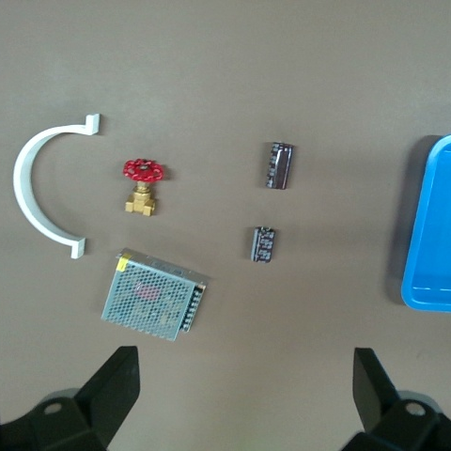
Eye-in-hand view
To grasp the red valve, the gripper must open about 4.8 cm.
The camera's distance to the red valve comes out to 47.4 cm.
